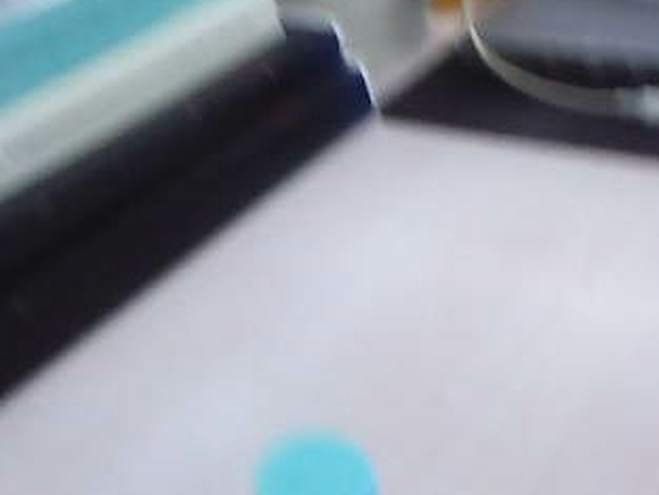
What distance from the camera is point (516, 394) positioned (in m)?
0.290

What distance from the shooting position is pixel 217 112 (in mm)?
396

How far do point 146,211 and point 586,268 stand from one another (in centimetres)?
16.4

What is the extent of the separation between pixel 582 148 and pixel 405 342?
0.496ft

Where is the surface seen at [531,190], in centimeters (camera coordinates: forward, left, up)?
(39.5, -8.3, 2.3)

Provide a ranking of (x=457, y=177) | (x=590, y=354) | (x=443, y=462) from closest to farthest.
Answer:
1. (x=443, y=462)
2. (x=590, y=354)
3. (x=457, y=177)

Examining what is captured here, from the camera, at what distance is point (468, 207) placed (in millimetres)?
390

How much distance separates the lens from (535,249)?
0.357 meters

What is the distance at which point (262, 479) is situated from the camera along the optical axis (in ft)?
0.369

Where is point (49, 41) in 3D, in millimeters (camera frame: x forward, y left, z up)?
(357, 103, 76)

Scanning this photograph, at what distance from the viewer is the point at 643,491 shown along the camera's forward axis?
0.826 ft

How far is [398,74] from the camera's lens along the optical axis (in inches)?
19.99

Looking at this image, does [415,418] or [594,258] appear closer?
[415,418]

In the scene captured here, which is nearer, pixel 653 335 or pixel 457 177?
pixel 653 335

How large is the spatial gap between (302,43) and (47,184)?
14.5 centimetres

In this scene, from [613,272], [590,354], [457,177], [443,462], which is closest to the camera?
[443,462]

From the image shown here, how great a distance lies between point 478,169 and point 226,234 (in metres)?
0.113

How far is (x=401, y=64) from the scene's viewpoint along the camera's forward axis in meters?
0.518

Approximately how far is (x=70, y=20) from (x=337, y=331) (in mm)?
156

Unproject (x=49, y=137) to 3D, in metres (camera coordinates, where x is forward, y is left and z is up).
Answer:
(0.353, 0.102, 0.040)

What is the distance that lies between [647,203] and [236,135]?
16.9cm

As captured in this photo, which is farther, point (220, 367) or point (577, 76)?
point (577, 76)

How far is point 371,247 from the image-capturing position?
37.1cm
